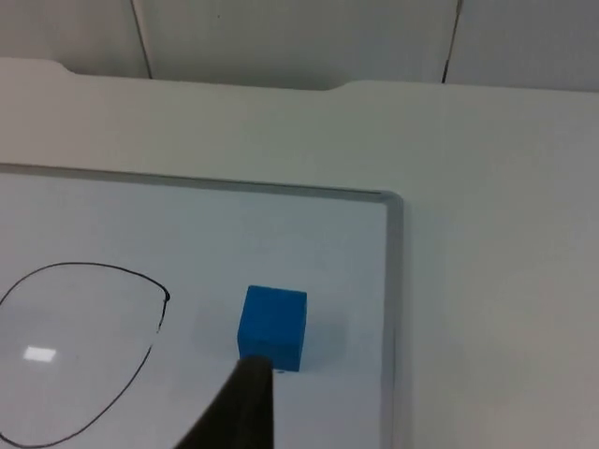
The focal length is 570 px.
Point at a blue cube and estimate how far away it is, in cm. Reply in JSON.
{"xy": [271, 331], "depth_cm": 44.4}
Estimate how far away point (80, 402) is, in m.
0.47
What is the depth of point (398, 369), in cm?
48.2
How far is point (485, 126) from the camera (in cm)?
67.8
